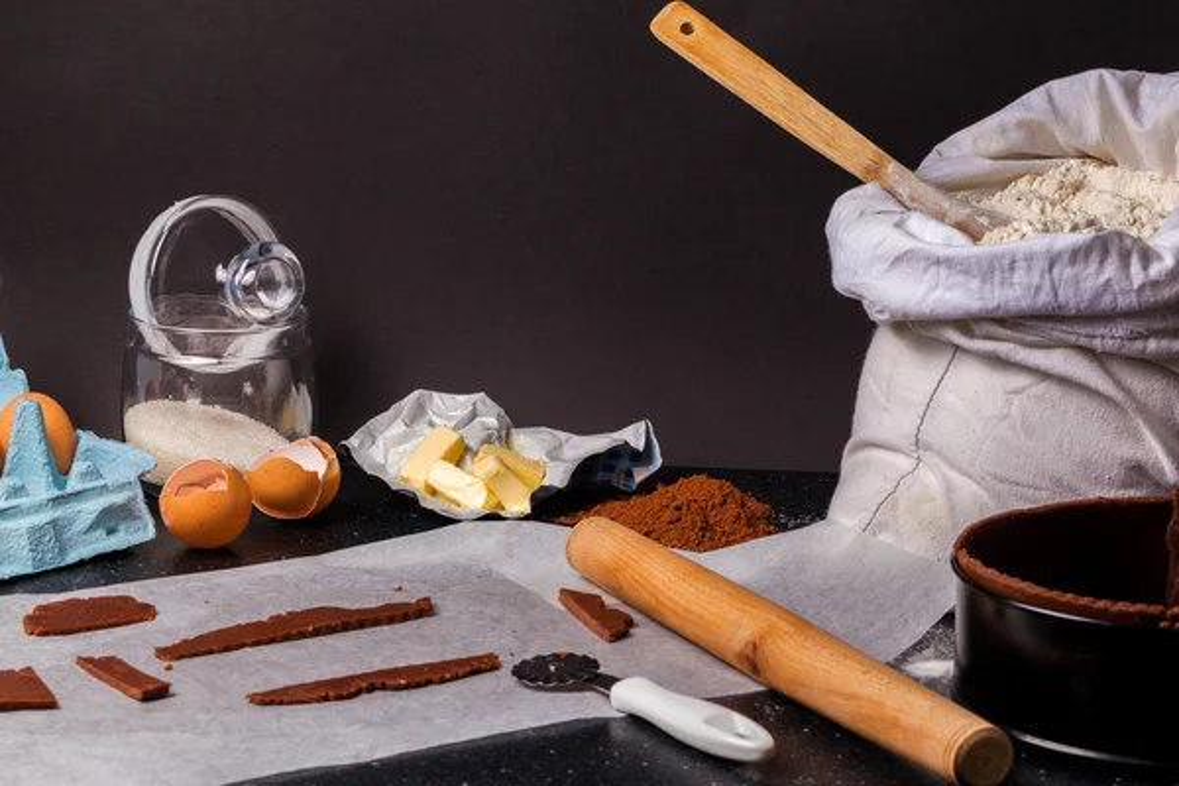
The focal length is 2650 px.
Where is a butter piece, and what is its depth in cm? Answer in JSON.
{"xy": [517, 464], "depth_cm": 147.3}
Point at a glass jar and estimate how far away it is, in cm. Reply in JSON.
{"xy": [217, 350], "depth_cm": 150.0}
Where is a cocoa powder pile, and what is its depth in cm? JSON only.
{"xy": [690, 515], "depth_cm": 143.9}
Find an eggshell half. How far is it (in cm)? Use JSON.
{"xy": [295, 480], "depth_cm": 143.0}
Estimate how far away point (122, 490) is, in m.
1.385
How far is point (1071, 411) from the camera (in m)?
1.260
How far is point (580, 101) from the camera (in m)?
1.597
